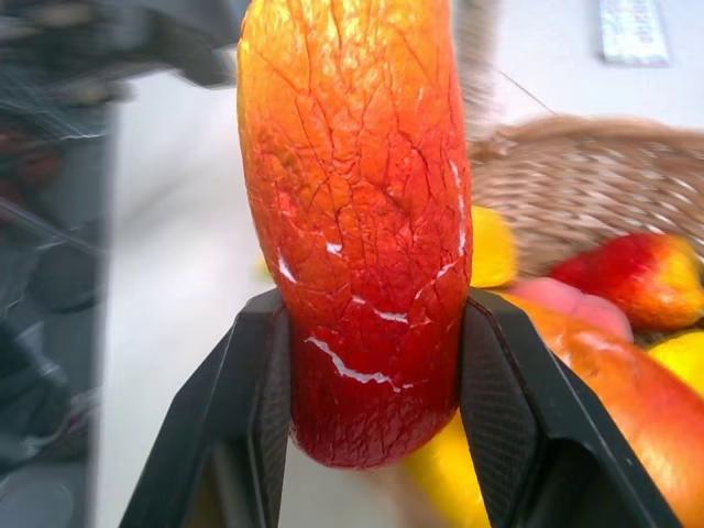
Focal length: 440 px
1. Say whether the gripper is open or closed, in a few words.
Closed around an object
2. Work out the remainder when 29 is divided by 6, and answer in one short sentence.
The remainder is 5.
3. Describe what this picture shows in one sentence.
A black gripper holds a wrinkled, cracked orange-and-red fruit-like object above a white surface, with a wicker basket of colorful fruit-like items on the right.
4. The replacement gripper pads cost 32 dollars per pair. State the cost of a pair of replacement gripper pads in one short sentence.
A pair of replacement gripper pads costs 32 dollars.
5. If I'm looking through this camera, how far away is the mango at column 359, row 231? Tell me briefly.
Roughly 0.071 m.
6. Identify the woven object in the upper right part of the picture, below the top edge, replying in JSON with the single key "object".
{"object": "wicker basket"}
